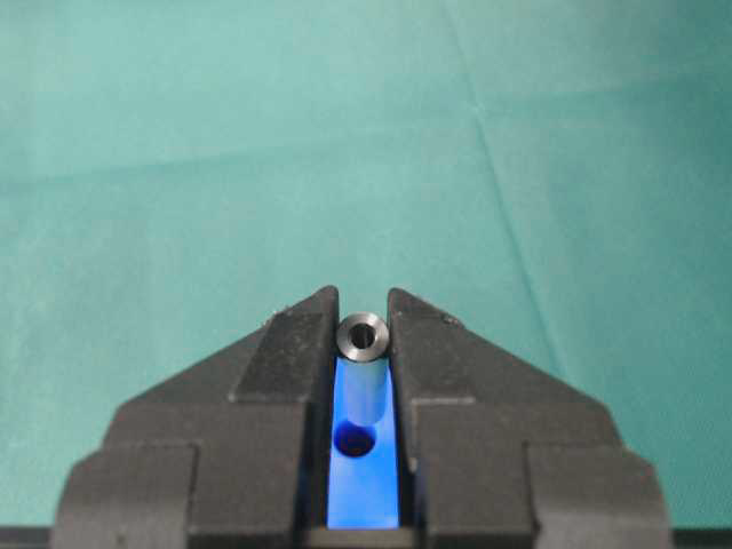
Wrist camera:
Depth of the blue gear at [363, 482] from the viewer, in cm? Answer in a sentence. From where the picture was taken, the blue gear at [363, 482] is about 22.9 centimetres away.
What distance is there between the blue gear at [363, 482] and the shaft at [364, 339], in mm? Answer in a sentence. distance from the blue gear at [363, 482] to the shaft at [364, 339] is roughly 91 millimetres
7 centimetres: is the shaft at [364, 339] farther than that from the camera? yes
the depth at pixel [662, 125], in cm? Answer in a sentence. The distance between the lens and pixel [662, 125] is 35.2 centimetres.
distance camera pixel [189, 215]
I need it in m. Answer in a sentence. The estimated depth of pixel [189, 215] from the camera is 0.337 metres.
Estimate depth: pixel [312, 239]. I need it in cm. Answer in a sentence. The distance between the lens and pixel [312, 239] is 32.8 centimetres.
